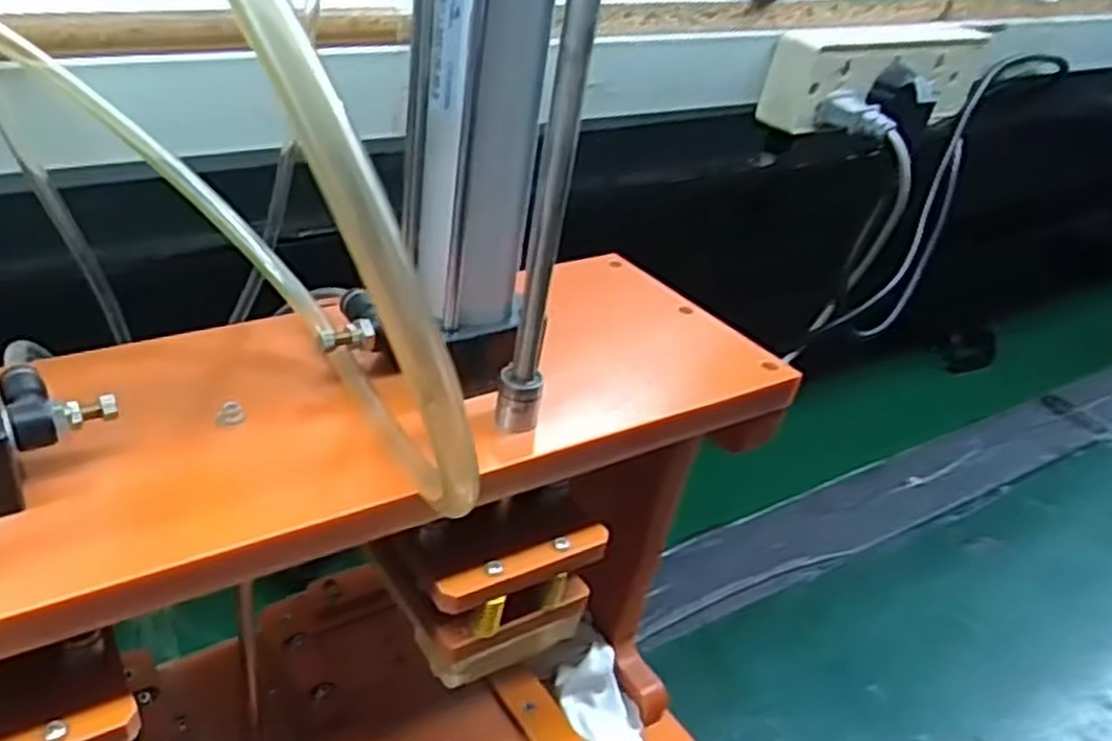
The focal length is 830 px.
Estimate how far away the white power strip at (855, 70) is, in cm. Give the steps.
Edge pixels: (763, 83), (981, 72)
Physical span ≈ 13.6 cm
Apparent span = √((981 − 763)² + (83 − 72)²) = 218 px
Depth = focal length × physical span ÷ apparent span = 830 × 13.6 ÷ 218 = 51.8 cm
